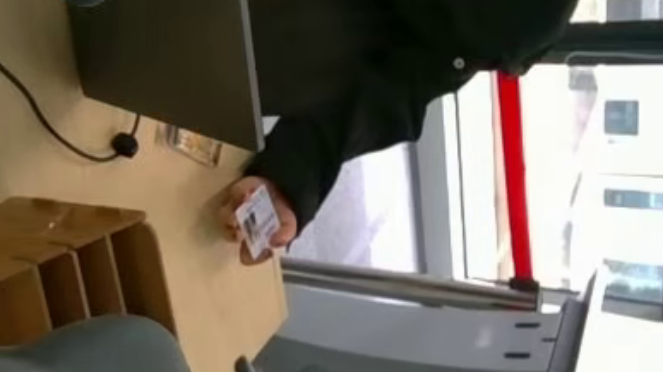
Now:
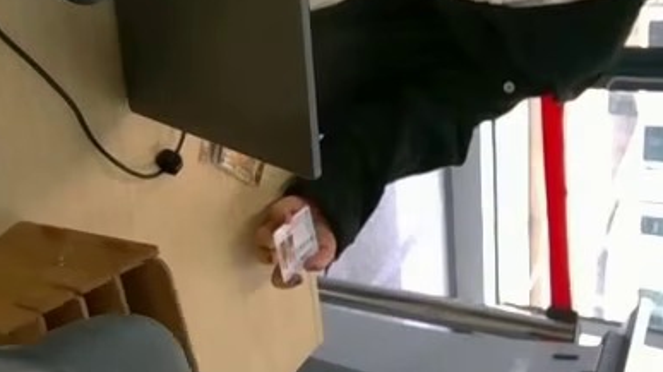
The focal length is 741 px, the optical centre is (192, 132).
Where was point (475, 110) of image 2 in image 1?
[427, 86]
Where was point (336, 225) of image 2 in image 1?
[295, 203]
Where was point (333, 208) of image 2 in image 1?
[291, 186]
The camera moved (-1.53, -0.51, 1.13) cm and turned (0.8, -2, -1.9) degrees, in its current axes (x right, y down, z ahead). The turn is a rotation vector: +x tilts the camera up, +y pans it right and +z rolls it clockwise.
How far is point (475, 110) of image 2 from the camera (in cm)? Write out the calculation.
In image 1: (427, 86)
Lens distortion: small
Without the rotation = (427, 86) rotated by (-0.8, 2, 1.9) degrees = (457, 104)
Shift in x = 457 - 475 = -18 px
Pixels from centre = 457 - 192 = 265 px
Depth = (focal length * move right - pixels from centre * move ahead) / shift = (741 * (-1.53) - 265 * 1.13) / (-18) = (-1133.73 - 299.45) / (-18) = -1433.18 / (-18) = 79.6 cm
